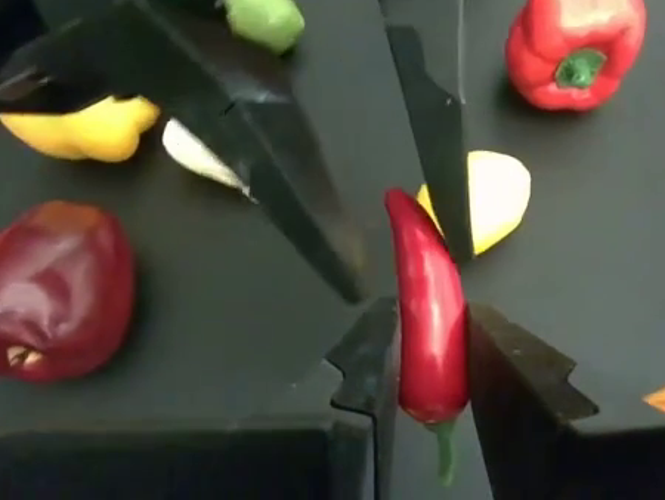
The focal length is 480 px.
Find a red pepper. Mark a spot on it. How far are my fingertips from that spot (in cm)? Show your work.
Where the fingertips would meet: at (440, 318), depth ~ 10.9 cm
Red pepper: at (578, 27), depth ~ 26.1 cm
Ahead = object depth - fingertip depth = 26.1 - 10.9 = 15.2 cm
Right of the fingertips ~ 9.0 cm
Down from the fingertips ~ -13.2 cm
Total distance = sqrt(ahead**2 + right**2 + down**2) = sqrt(15.2**2 + 9.0**2 + (-13.2)**2) = 22.1 cm
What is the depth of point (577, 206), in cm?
28.7
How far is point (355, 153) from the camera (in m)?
0.30
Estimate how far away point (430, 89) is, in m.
0.09
